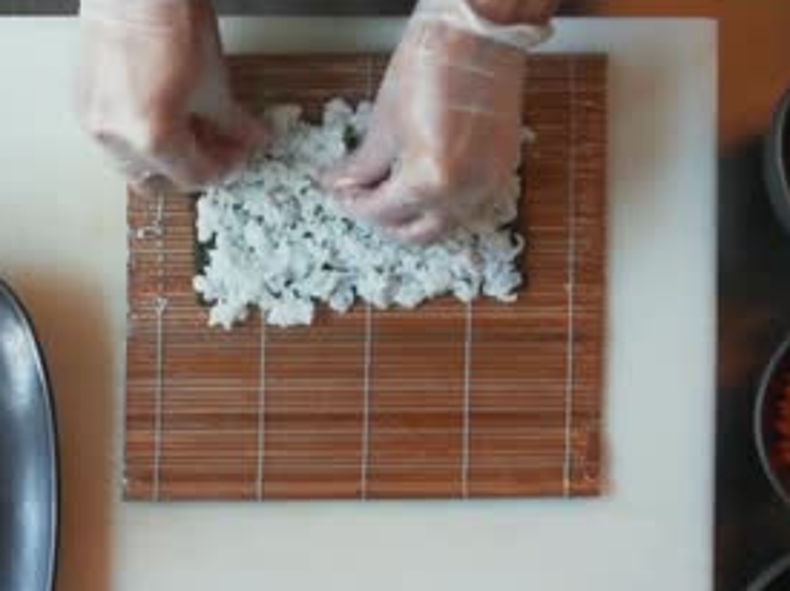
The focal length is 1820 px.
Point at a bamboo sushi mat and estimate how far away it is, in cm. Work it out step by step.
Pixel: (383, 360)
Endpoints: (124, 434), (601, 256)
Size in pixels = sqrt((601 - 124)^2 + (434 - 256)^2) = 509 px
Real size ≈ 28.3 cm
Distance from the camera = focal length * real size / size in pixels = 1820 * 28.3 / 509 = 101.2 cm
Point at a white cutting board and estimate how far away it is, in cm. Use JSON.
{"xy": [231, 569], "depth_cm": 102.2}
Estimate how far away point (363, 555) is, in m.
1.021
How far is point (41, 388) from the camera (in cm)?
99.1
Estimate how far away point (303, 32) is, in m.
1.013
